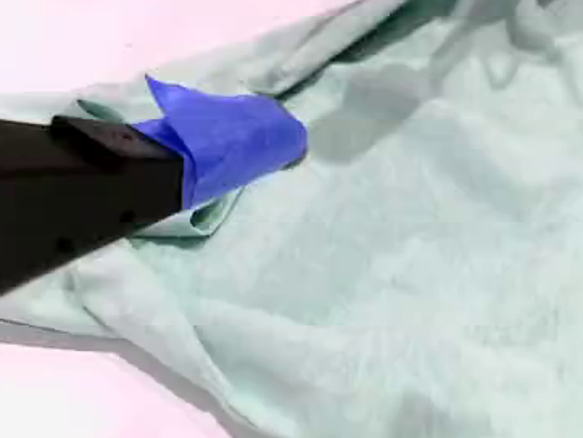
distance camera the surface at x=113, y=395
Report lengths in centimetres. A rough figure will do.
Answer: Around 20 cm.
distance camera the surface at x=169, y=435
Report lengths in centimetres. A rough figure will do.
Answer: Around 19 cm.
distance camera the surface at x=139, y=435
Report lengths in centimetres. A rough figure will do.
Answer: Around 19 cm.
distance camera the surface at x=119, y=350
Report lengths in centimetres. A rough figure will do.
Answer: Around 21 cm.
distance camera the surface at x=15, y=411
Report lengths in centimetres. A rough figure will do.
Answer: Around 21 cm.
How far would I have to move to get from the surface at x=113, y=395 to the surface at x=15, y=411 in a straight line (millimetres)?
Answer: Estimated: 29 mm.
